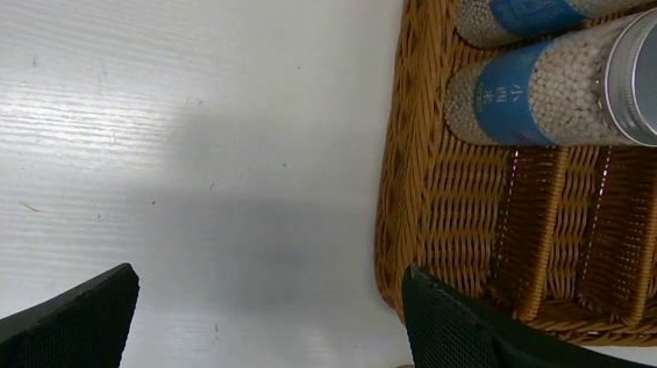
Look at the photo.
For alignment with the basket located at <542, 232>, the direction of travel is right.
The approach-axis offset between the TCP and the basket located at <542, 232> is 0.103 m.
